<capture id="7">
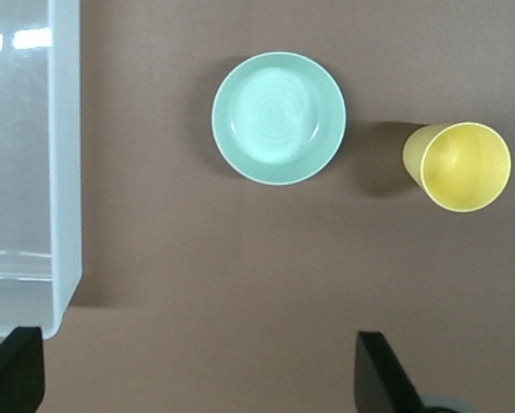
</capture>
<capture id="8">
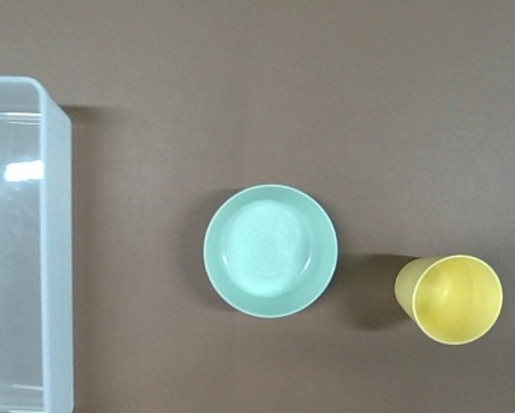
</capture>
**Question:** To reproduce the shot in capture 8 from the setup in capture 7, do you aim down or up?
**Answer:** up

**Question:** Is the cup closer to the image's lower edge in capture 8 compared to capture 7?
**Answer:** yes

